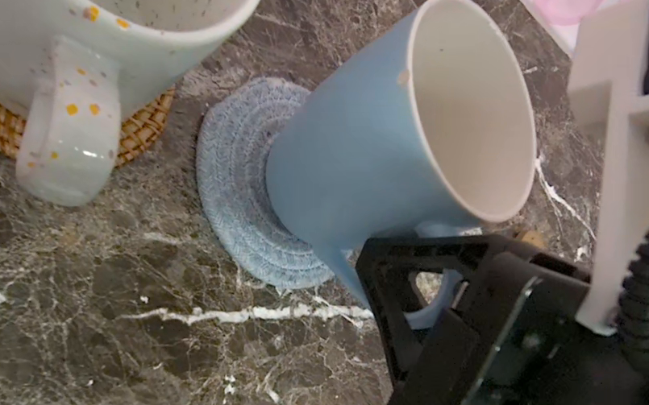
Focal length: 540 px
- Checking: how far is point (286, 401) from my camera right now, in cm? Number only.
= 27
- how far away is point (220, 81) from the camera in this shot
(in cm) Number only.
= 28
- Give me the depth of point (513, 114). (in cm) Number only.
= 25
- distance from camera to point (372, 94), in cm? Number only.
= 21
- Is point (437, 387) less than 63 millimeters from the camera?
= no
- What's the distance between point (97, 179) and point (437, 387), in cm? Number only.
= 10
